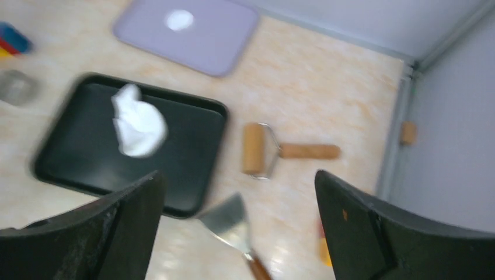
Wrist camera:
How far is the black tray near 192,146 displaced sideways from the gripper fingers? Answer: 4.2 inches left
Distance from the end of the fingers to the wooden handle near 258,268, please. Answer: 13.5 inches
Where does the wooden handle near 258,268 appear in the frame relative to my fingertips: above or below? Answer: below
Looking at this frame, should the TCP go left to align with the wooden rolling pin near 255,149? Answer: nope
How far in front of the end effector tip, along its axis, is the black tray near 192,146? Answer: 9.5 inches
